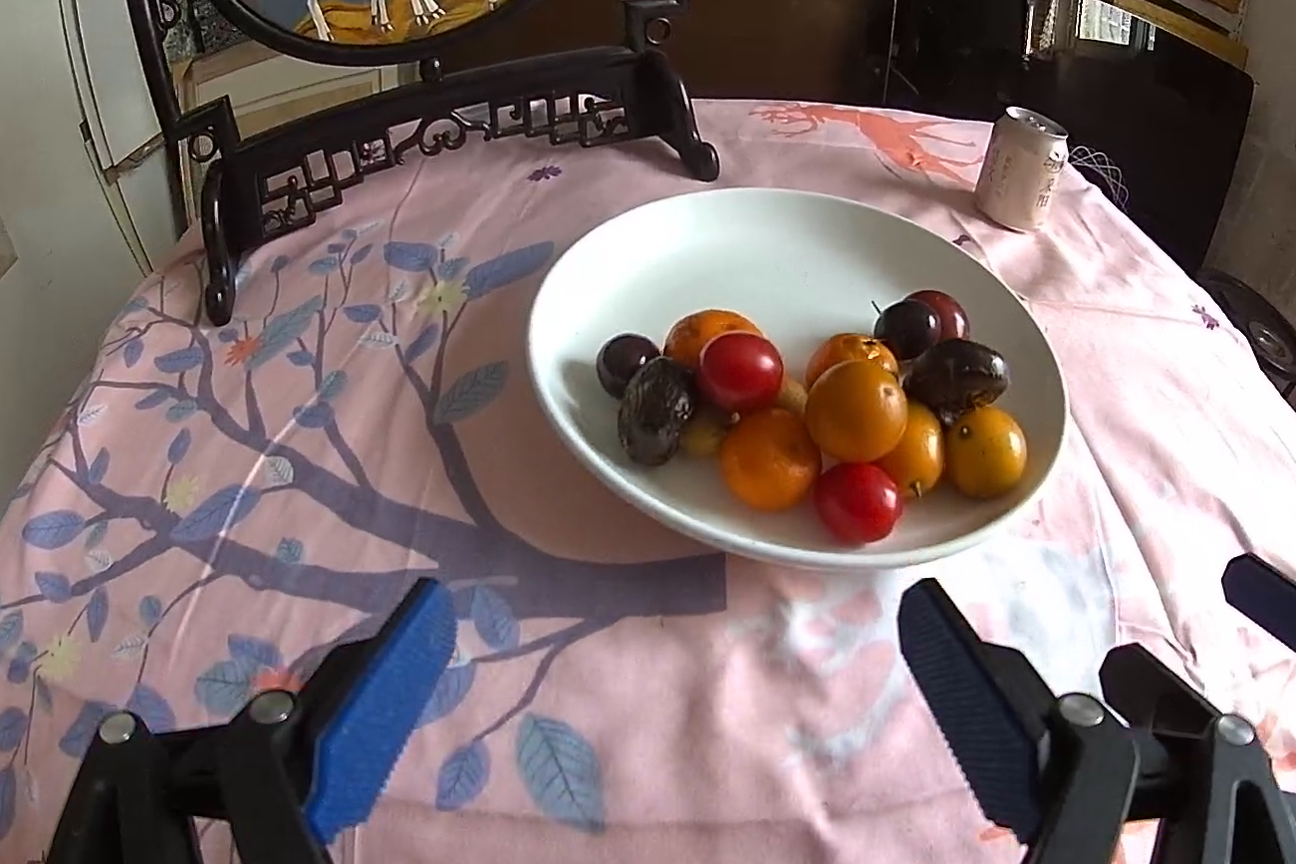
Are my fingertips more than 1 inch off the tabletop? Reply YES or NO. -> YES
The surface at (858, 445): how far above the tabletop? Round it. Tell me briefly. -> Its height is 2 inches.
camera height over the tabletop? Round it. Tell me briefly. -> It's 8 inches up.
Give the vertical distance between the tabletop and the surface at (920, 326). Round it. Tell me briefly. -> It's 2 inches up.
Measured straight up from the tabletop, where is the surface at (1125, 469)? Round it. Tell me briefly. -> Its height is 0 inches.
